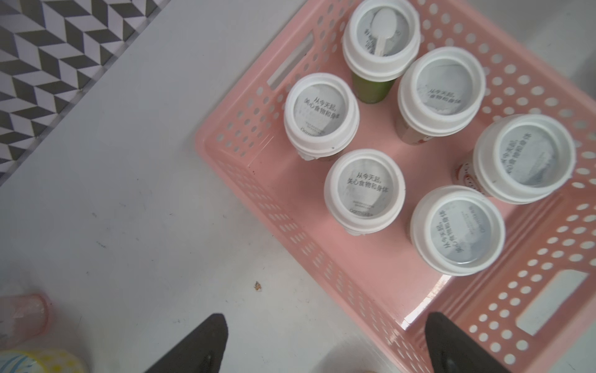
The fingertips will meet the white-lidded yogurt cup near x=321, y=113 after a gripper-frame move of 0.9 centimeters right, 6.5 centimeters up and 15.2 centimeters forward.
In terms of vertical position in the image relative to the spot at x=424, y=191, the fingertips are further down.
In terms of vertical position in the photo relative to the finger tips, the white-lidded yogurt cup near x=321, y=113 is further up.
